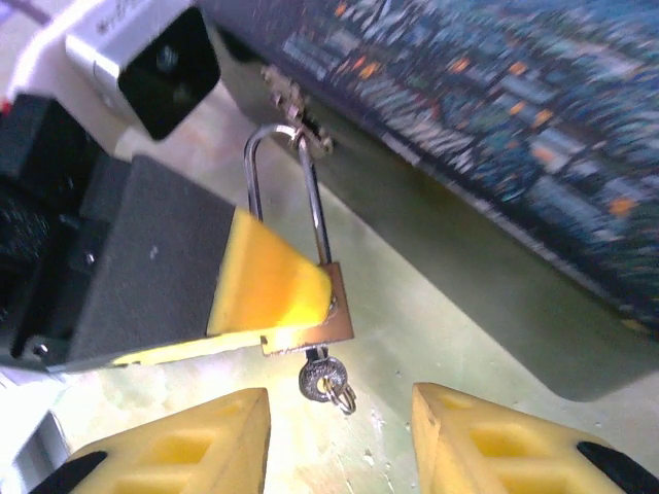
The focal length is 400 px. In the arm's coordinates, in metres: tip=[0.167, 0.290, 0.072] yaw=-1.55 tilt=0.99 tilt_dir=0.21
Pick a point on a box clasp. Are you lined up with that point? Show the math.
Box clasp: pixel (299, 118)
Where the gripper would land, going straight down: (388, 430)
Error right in the image ≈ -0.008 m
Error up in the image ≈ 0.085 m
Image right, in the arm's axes = (cos(yaw), sin(yaw)) = (cos(-1.55), sin(-1.55)) = (0.021, -1.000)
Image up, in the arm's axes = (-sin(yaw), cos(yaw)) = (1.000, 0.021)
Move = error right × image right + error up × image up = -0.008 × (0.021, -1.000) + 0.085 × (1.000, 0.021) = (0.085, 0.010) m
New position = tip + move = (0.167, 0.290) + (0.085, 0.010) = (0.252, 0.300) m
Distance to move = √(0.085² + 0.010²) = 0.086 m
Lined up (within 0.02 m)? 0.086 ≥ 0.02, so no
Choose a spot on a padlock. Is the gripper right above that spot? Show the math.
Padlock: pixel (335, 309)
Where the gripper would land, going straight down: (388, 430)
Error right in the image ≈ -0.006 m
Error up in the image ≈ 0.032 m
Image right, in the arm's axes = (cos(yaw), sin(yaw)) = (cos(-1.55), sin(-1.55)) = (0.021, -1.000)
Image up, in the arm's axes = (-sin(yaw), cos(yaw)) = (1.000, 0.021)
Move = error right × image right + error up × image up = -0.006 × (0.021, -1.000) + 0.032 × (1.000, 0.021) = (0.032, 0.007) m
New position = tip + move = (0.167, 0.290) + (0.032, 0.007) = (0.199, 0.297) m
Distance to move = √(0.032² + 0.007²) = 0.033 m
Lined up (within 0.02 m)? 0.033 ≥ 0.02, so no
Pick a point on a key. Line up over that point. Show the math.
Key: pixel (325, 379)
Where the gripper would land, going straight down: (388, 430)
Error right in the image ≈ -0.014 m
Error up in the image ≈ 0.013 m
Image right, in the arm's axes = (cos(yaw), sin(yaw)) = (cos(-1.55), sin(-1.55)) = (0.021, -1.000)
Image up, in the arm's axes = (-sin(yaw), cos(yaw)) = (1.000, 0.021)
Move = error right × image right + error up × image up = -0.014 × (0.021, -1.000) + 0.013 × (1.000, 0.021) = (0.013, 0.014) m
New position = tip + move = (0.167, 0.290) + (0.013, 0.014) = (0.180, 0.304) m
Distance to move = √(0.013² + 0.014²) = 0.019 m
Lined up to begin with (within 0.02 m)? 0.019 < 0.02, so yes
